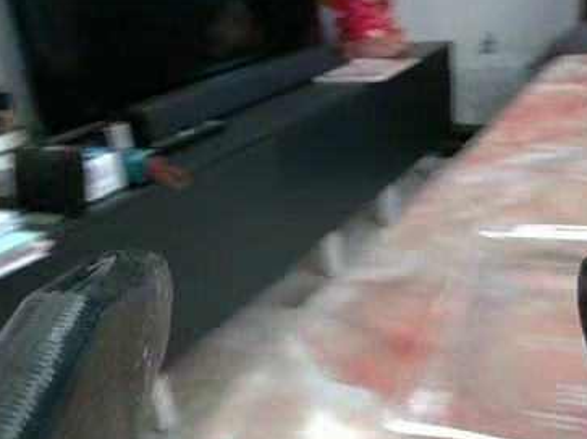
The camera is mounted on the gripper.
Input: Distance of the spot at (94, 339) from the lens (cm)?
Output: 7.1 centimeters.
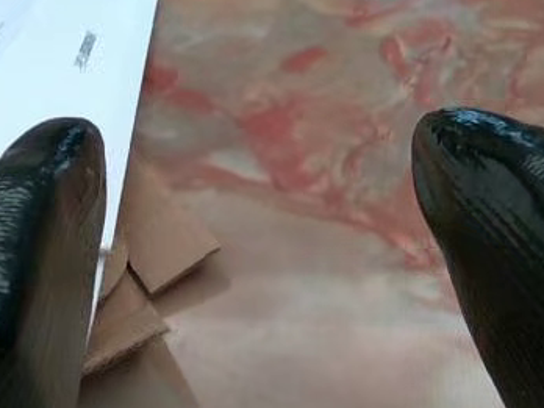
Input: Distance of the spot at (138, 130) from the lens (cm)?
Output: 27.1 centimeters.
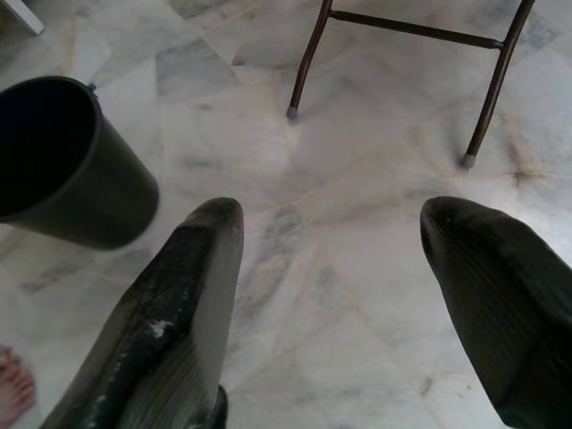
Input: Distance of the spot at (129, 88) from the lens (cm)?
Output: 99.5 centimeters.
